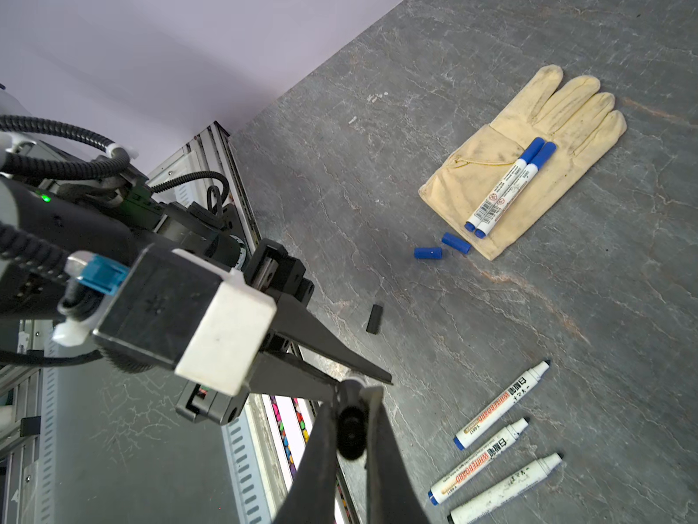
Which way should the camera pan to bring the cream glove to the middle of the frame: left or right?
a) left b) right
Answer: b) right
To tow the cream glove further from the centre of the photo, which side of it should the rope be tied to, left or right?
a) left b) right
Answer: b) right
